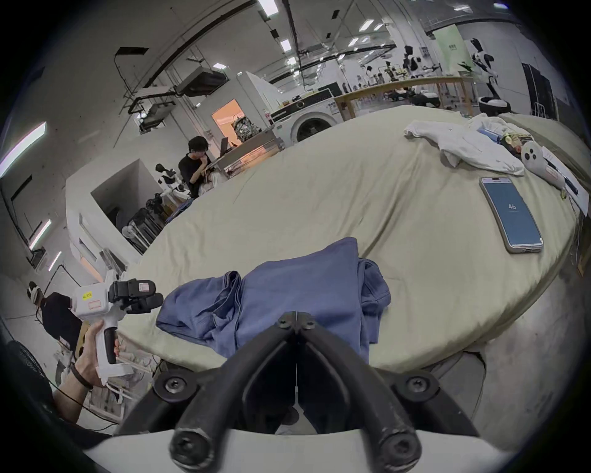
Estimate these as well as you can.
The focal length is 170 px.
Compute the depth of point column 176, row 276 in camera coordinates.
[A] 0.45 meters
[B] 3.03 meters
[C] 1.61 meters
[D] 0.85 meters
A
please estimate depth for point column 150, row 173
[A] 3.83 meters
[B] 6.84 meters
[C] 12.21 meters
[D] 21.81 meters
A
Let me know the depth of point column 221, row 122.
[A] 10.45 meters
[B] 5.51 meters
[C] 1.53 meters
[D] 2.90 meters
B
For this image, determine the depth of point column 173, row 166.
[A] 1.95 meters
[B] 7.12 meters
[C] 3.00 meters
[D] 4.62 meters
D
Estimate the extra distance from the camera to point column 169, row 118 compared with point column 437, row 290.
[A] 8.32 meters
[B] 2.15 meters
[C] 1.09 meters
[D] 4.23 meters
D
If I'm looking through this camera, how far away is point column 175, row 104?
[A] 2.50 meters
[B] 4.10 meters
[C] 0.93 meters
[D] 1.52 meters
B
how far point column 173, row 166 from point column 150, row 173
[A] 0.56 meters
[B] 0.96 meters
B
